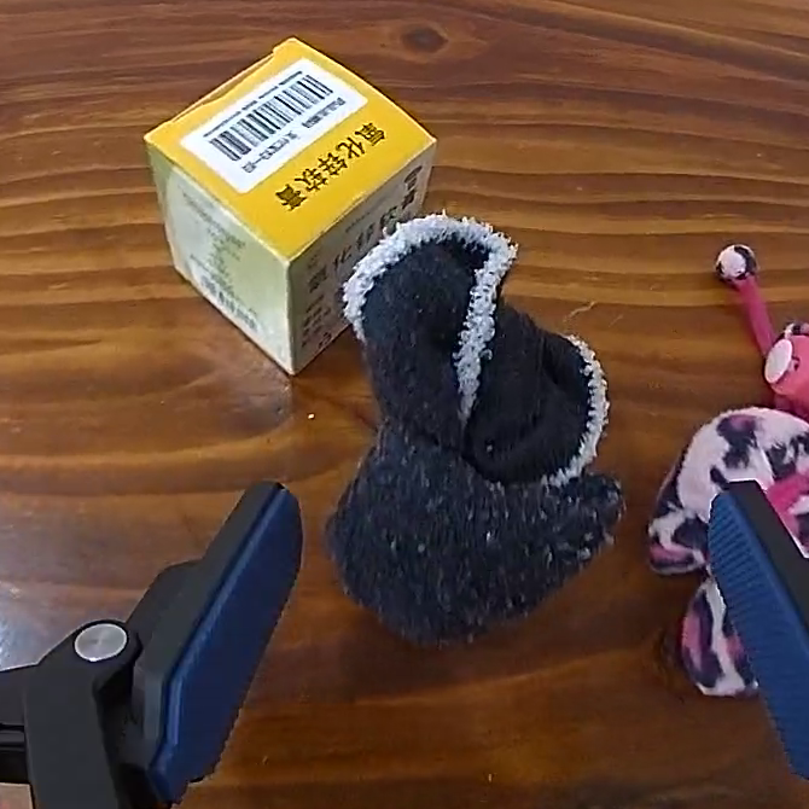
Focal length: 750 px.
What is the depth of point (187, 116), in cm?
14.0
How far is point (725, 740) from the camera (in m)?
0.148
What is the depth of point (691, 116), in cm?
25.4
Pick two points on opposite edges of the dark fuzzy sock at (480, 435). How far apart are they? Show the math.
Actual size ≈ 7.5 cm
Edge pixels: (467, 639), (495, 229)
Apparent size = √((495 - 467)² + (639 - 229)²) = 411 px
